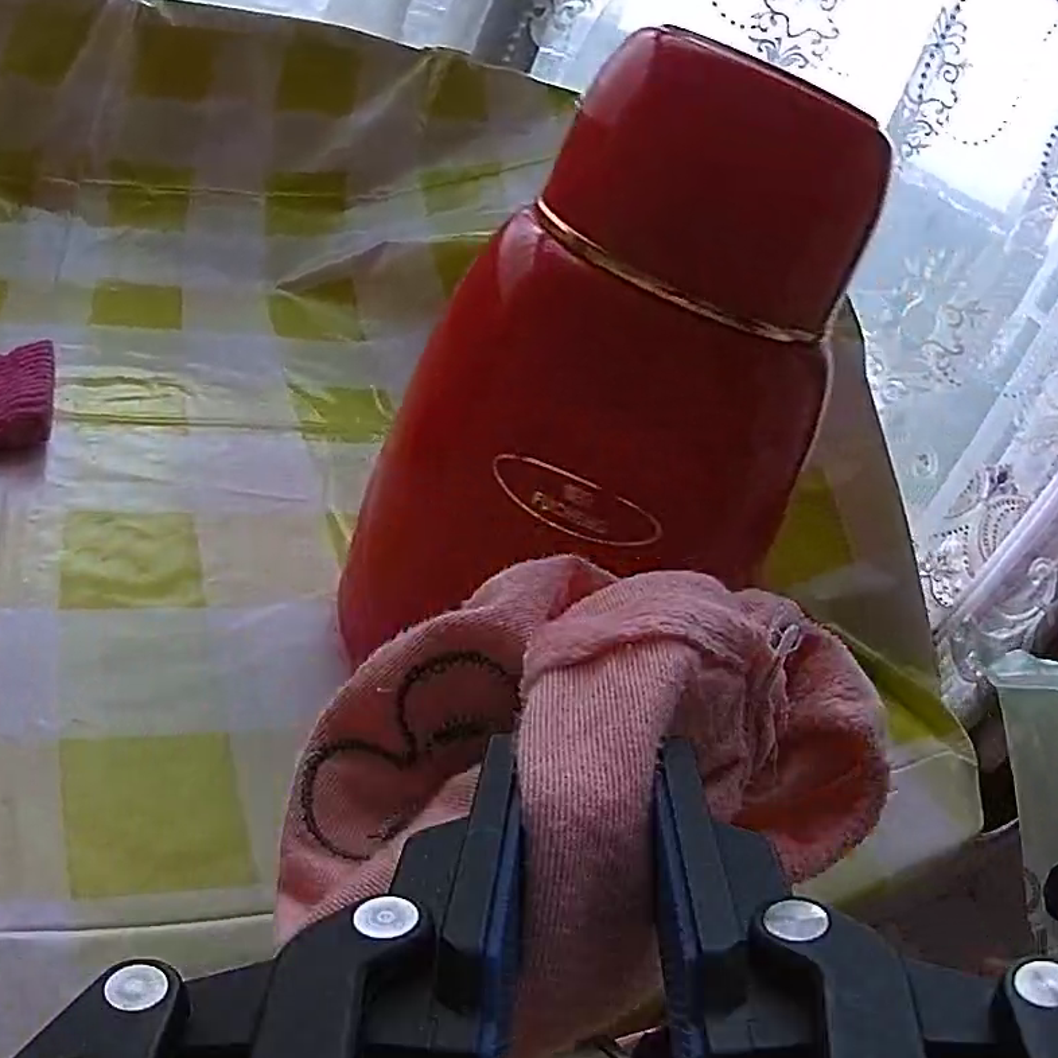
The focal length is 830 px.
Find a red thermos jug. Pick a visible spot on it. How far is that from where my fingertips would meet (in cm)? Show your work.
Where the fingertips would meet: pixel (579, 755), depth ~ 13.1 cm
Red thermos jug: pixel (614, 396), depth ~ 20.1 cm
Forward = object depth - fingertip depth = 20.1 - 13.1 = 7.0 cm
Right of the fingertips ~ 0.8 cm
Down from the fingertips ~ -7.0 cm
Distance = sqrt(forward**2 + right**2 + down**2) = sqrt(7.0**2 + 0.8**2 + (-7.0)**2) = 9.9 cm
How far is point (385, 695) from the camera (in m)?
0.127
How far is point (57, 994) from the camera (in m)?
0.156
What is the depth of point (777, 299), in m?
0.200
